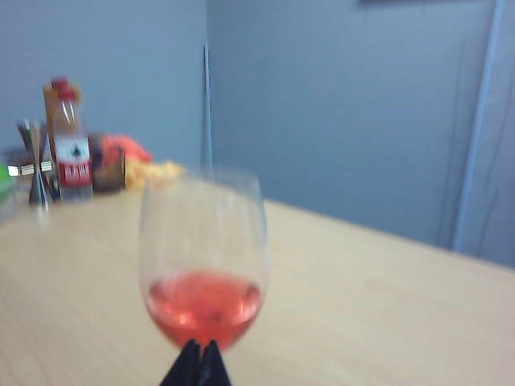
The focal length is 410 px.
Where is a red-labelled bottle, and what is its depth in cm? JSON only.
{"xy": [71, 138], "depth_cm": 92.7}
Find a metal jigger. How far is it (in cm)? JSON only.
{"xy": [33, 133], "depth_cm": 91.0}
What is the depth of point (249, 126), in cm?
245.2
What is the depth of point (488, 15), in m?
1.520
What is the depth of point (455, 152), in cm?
170.6
